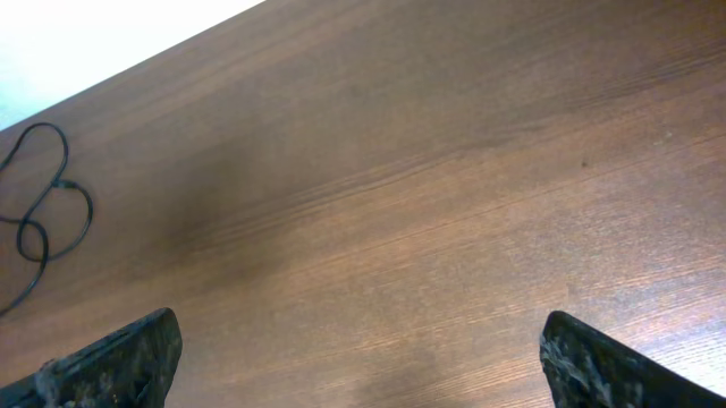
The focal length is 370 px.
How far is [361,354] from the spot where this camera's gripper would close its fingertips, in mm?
334

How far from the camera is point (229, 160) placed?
1.794 ft

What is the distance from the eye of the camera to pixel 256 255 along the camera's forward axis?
1.578 feet

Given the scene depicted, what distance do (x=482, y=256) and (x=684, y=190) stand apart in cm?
20.5

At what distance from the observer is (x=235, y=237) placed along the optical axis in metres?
0.500

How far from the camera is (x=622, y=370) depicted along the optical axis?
0.219ft

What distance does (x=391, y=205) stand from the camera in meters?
0.448

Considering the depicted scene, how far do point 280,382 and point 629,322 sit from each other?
0.362 m

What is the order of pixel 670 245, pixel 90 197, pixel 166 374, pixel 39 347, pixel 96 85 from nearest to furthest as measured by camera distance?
pixel 166 374
pixel 670 245
pixel 39 347
pixel 90 197
pixel 96 85

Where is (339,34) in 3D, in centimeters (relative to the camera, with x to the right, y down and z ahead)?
(-3.1, -25.8, 56.5)

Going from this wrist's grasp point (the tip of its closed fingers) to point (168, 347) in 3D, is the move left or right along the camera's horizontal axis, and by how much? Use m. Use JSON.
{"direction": "left", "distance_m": 0.047}

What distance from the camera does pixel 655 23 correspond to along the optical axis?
426mm

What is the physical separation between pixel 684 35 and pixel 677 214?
21.4cm

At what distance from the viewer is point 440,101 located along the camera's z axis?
1.558ft

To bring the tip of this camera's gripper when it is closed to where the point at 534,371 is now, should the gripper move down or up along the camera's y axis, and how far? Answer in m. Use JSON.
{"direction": "down", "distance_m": 0.127}

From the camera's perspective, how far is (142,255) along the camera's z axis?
0.538 meters

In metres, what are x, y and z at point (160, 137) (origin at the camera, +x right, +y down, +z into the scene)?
(-0.331, -0.108, 0.609)

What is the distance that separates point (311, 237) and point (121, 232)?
0.322 meters

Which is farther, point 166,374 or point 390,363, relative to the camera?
point 390,363

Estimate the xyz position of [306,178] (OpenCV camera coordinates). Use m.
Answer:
(-0.071, -0.032, 0.497)

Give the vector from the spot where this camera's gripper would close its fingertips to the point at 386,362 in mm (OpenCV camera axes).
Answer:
(28, 136, 297)

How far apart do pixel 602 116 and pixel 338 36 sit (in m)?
0.377

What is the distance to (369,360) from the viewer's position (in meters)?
0.397

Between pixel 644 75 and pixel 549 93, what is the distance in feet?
0.324

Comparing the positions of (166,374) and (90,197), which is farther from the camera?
(90,197)

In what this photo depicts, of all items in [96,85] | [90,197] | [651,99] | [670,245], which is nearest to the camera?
[670,245]

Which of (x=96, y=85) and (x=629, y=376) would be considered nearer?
(x=629, y=376)
